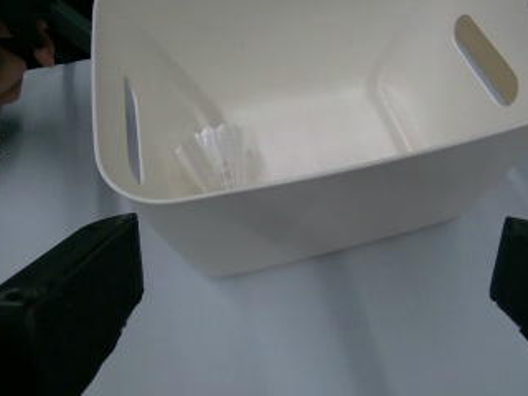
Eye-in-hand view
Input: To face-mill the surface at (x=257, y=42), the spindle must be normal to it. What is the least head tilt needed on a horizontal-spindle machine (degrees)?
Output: 5
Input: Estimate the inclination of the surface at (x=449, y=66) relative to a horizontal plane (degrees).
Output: 87
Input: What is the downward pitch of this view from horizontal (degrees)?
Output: 63
